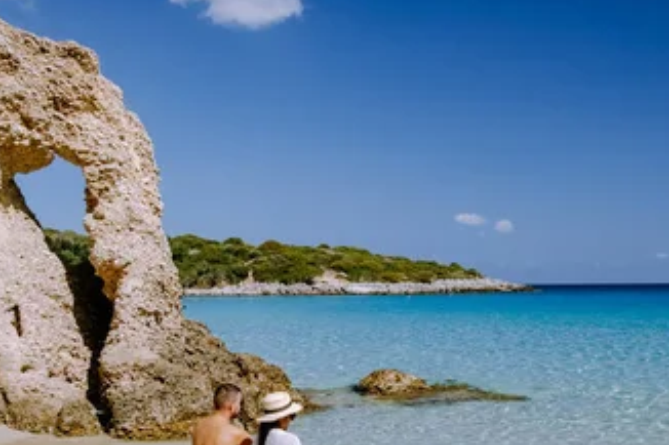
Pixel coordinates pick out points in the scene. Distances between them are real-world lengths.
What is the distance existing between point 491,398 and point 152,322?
628 centimetres

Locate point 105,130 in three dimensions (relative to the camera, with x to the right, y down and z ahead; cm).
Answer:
(-314, -127, 1121)

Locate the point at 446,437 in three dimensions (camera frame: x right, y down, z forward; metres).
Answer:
(1.50, 2.89, 10.57)

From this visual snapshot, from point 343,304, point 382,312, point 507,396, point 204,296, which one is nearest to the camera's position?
point 507,396

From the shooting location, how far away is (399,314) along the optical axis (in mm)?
41601

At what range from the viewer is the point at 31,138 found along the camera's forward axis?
10.9 meters

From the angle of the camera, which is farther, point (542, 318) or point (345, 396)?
point (542, 318)

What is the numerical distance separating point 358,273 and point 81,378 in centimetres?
6871

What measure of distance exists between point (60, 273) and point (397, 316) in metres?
29.5

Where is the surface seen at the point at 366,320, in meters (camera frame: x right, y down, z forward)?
(1.45, 4.42, 35.64)

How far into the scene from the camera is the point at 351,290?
243 feet

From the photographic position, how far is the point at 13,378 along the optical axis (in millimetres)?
9919

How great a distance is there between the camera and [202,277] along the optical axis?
232 feet

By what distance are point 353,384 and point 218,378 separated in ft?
17.5

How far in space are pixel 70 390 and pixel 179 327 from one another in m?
1.62

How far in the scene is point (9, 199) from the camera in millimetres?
11037

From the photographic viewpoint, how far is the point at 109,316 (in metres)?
11.7

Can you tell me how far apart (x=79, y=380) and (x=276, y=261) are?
64.5 meters

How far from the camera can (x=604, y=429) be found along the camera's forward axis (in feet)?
35.6

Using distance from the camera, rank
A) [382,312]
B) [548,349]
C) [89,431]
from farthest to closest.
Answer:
1. [382,312]
2. [548,349]
3. [89,431]

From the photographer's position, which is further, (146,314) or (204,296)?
(204,296)

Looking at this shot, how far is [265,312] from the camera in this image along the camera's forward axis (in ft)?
142

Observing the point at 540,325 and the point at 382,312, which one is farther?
the point at 382,312
